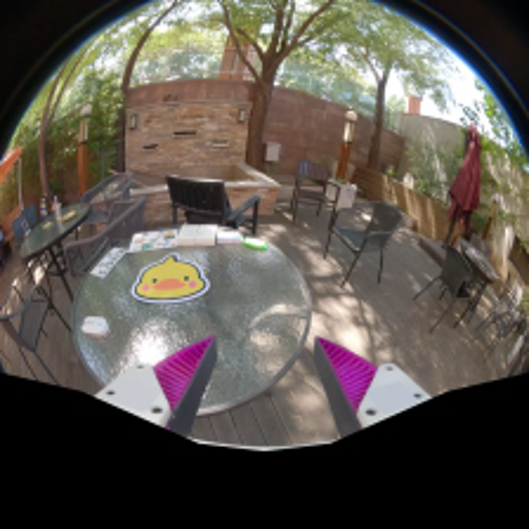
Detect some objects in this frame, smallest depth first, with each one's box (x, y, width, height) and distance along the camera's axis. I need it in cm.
1. yellow duck cutout: [132, 253, 78, 49], 59.4 cm
2. sticker sheet: [90, 248, 38, 31], 59.9 cm
3. sticker sheet: [130, 229, 47, 24], 76.1 cm
4. green object: [243, 236, 24, 14], 80.7 cm
5. black patio chair: [165, 175, 95, 59], 125.4 cm
6. black patio chair: [324, 203, 77, 83], 171.3 cm
7. black patio chair: [80, 172, 52, 62], 203.4 cm
8. wooden lamp post: [335, 111, 22, 71], 320.6 cm
9. black patio chair: [290, 161, 45, 63], 397.8 cm

